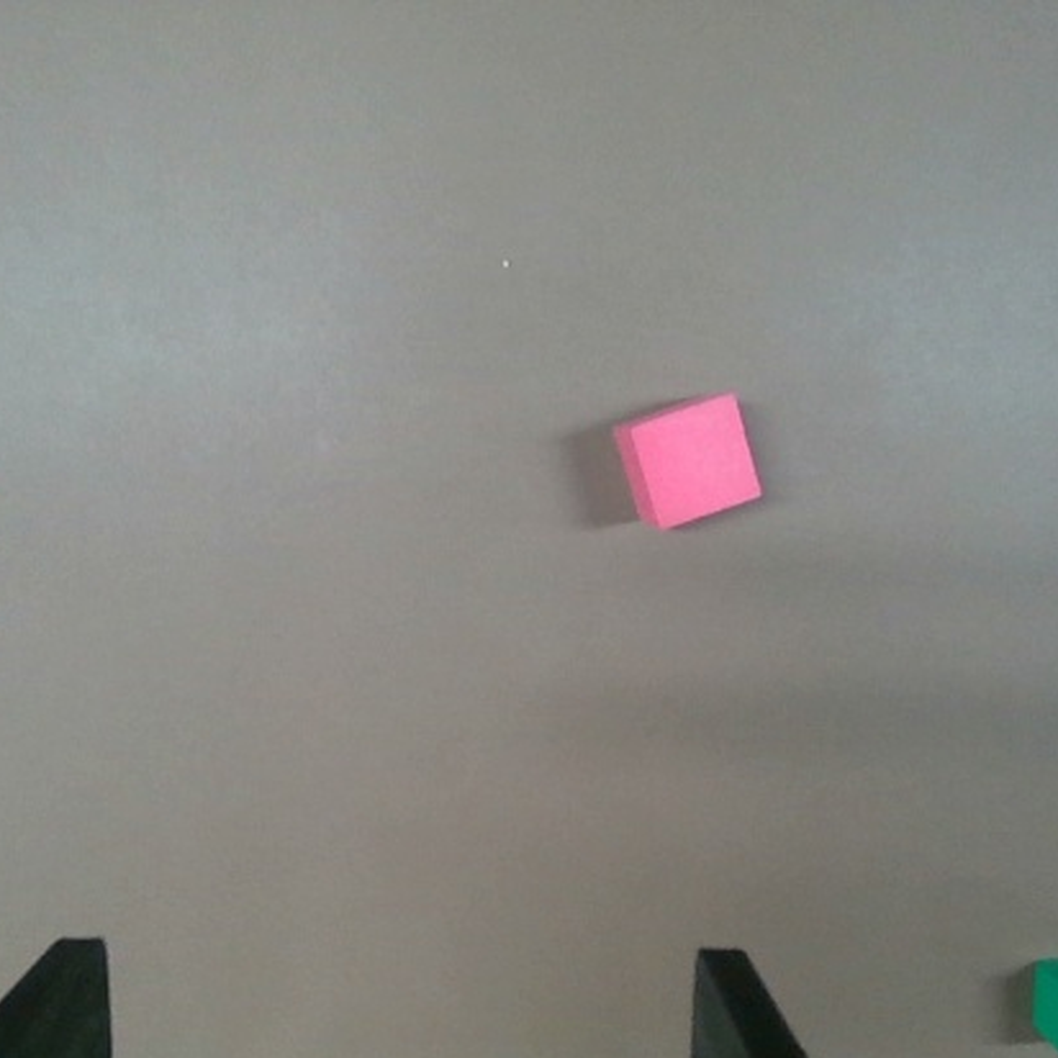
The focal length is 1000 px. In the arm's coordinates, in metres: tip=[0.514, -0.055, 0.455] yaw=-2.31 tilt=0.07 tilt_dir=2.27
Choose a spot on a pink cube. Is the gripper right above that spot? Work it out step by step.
Pink cube: pixel (689, 460)
Going straight down, the gripper lands at: (455, 609)
Error right in the picture ≈ 0.131 m
Error up in the picture ≈ 0.087 m
Picture right, in the arm's axes = (cos(yaw), sin(yaw)) = (cos(-2.31), sin(-2.31)) = (-0.674, -0.739)
Picture up, in the arm's axes = (-sin(yaw), cos(yaw)) = (0.739, -0.674)
Move = error right · picture right + error up · picture up = 0.131 · (-0.674, -0.739) + 0.087 · (0.739, -0.674) = (-0.024, -0.155) m
Target = tip + move = (0.514, -0.055) + (-0.024, -0.155) = (0.490, -0.210) m
Distance to move = √((-0.024)² + (-0.155)²) = 0.157 m
Lined up (within 0.02 m)? 0.157 ≥ 0.02, so no
